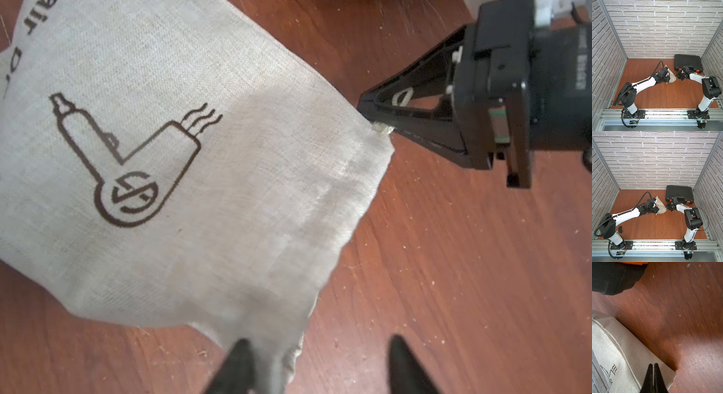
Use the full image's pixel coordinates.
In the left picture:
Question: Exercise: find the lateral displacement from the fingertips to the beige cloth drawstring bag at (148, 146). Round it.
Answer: Left: 10 centimeters.

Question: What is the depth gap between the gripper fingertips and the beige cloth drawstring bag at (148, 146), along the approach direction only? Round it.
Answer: 10 centimeters.

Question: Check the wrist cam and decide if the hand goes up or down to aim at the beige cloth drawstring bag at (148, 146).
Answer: Up.

